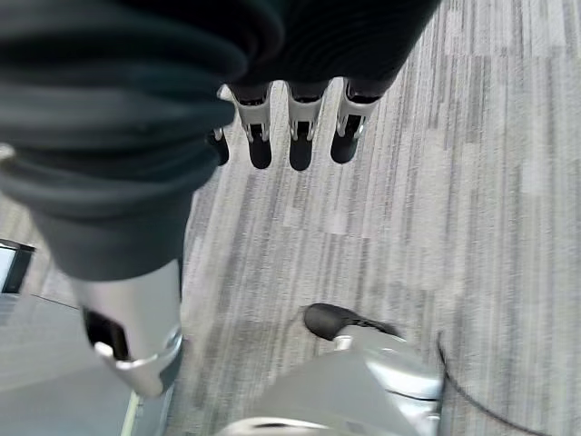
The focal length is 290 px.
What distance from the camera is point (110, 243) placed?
58 mm

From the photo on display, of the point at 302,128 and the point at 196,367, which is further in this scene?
the point at 196,367

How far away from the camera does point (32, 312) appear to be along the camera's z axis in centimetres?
66.7

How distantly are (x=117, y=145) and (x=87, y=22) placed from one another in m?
0.017

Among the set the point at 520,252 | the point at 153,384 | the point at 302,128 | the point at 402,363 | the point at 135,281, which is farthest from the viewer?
the point at 520,252

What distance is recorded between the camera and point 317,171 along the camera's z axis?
652 mm

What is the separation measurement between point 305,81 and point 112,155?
0.056 m

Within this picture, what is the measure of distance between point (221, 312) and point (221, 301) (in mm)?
23

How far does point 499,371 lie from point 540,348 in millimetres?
87

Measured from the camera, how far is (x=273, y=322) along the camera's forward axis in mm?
589

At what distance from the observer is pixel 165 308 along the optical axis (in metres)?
0.077

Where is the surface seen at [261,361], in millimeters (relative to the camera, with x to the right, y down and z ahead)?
(-28, 259, 573)

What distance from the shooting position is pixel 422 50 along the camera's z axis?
68.6cm

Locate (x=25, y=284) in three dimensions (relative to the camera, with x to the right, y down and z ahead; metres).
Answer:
(-0.603, 0.127, 0.695)

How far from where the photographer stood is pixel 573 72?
0.614 meters

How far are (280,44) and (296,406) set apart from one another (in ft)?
0.639

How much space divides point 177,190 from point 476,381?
2.257 feet

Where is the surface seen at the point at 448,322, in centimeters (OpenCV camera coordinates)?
(33.8, 17.7, 56.7)

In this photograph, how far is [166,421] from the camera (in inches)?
22.50

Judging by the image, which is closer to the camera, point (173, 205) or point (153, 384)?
point (173, 205)

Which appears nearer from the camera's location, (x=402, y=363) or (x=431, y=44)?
(x=402, y=363)

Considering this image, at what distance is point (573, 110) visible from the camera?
0.598 metres

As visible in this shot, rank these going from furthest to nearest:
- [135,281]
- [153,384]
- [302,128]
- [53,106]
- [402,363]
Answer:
1. [402,363]
2. [302,128]
3. [153,384]
4. [135,281]
5. [53,106]
